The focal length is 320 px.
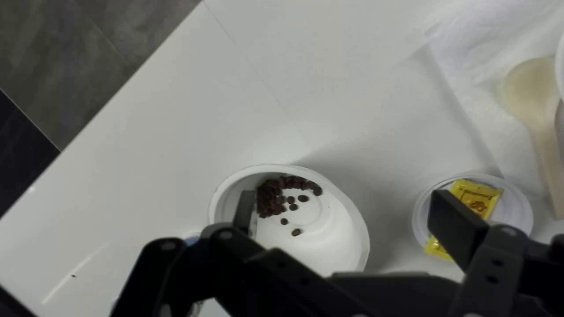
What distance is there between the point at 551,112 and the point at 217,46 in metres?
0.26

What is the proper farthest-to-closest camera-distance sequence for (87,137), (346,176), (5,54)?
1. (5,54)
2. (87,137)
3. (346,176)

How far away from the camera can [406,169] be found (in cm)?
28.8

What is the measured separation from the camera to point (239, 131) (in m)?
0.32

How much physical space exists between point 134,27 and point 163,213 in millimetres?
1364

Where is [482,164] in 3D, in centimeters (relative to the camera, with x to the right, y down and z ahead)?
(16.3, 0.3, 26.7)

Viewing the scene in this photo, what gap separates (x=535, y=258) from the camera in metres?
0.11

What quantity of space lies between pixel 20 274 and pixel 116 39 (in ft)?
4.09

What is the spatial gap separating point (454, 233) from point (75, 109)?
6.816ft

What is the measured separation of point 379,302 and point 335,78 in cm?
21.3

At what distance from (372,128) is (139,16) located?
1.50 meters

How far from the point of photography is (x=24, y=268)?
23.08 inches

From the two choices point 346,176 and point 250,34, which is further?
point 346,176

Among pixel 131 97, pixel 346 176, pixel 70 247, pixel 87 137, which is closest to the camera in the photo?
pixel 346 176

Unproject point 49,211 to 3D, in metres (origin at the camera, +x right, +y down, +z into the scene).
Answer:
(-0.349, 0.075, 0.480)

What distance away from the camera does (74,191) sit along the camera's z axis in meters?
0.44

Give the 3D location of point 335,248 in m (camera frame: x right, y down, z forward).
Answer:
(0.055, 0.095, 0.352)

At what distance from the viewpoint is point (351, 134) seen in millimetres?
287

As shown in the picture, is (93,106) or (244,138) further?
(93,106)

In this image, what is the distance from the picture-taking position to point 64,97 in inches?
69.69

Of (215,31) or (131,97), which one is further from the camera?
(131,97)

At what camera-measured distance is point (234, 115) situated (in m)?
0.31

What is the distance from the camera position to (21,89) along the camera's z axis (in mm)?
1829
